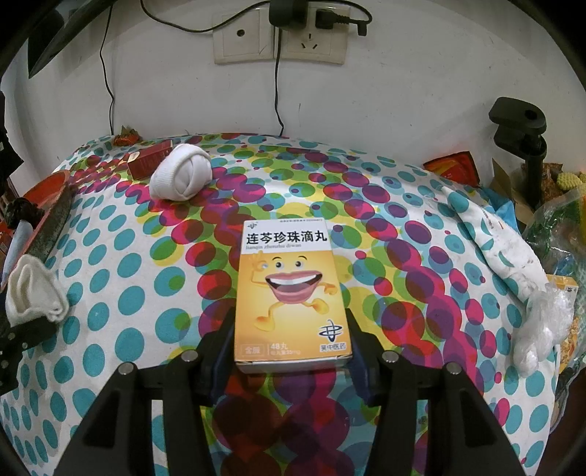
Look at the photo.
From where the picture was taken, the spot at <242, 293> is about 0.107 metres away.
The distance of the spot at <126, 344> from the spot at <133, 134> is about 0.417 metres.
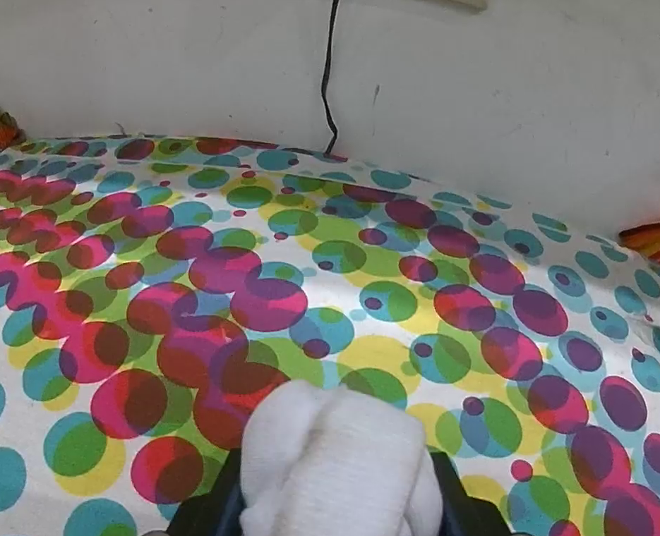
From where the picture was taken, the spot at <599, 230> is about 0.261 metres away.
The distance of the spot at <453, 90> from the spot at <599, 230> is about 0.139 metres.
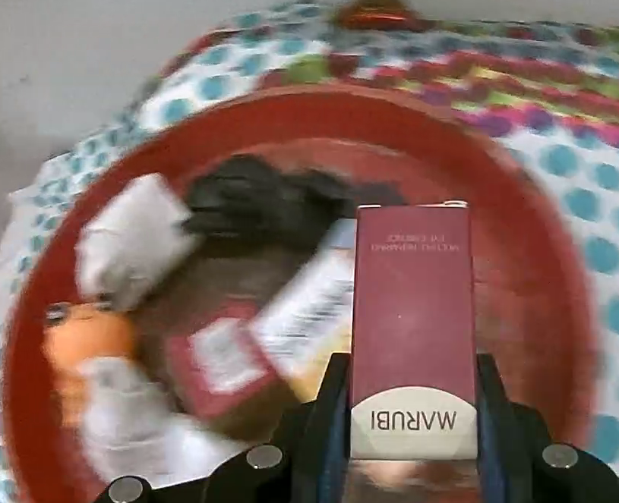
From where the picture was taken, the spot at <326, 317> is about 0.183 metres away.
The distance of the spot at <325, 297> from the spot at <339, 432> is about 0.093 metres.
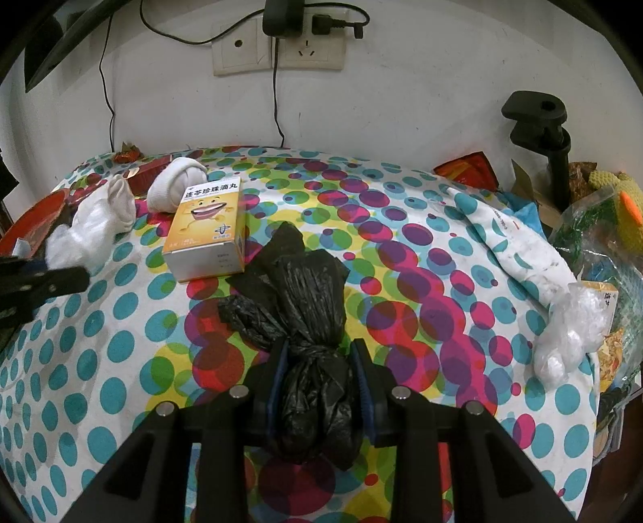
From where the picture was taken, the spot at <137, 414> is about 0.091 metres away.
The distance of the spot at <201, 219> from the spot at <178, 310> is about 0.064 metres.
